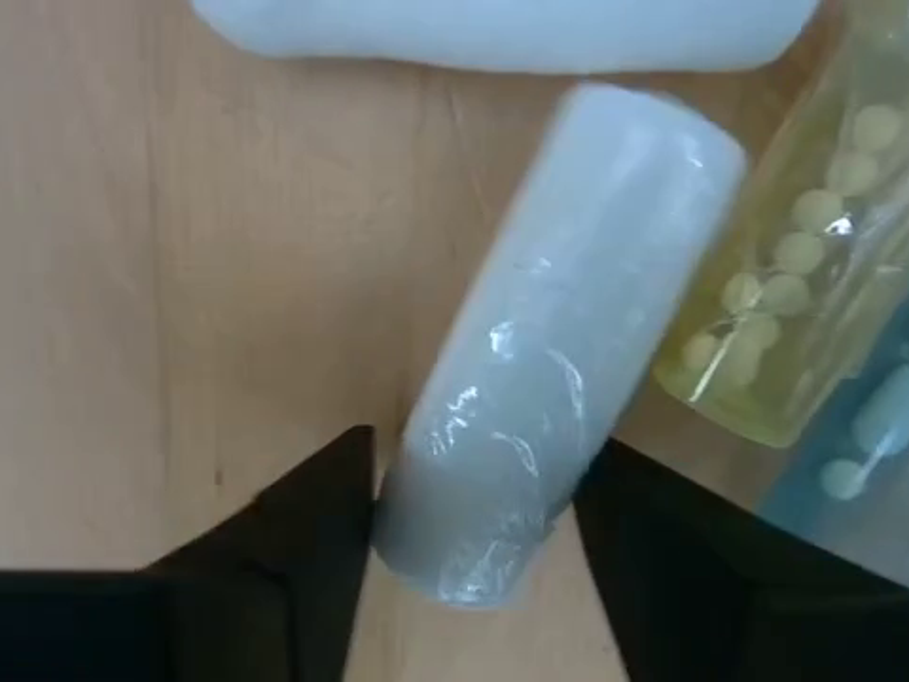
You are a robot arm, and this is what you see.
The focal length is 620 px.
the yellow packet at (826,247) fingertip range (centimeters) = 6.3
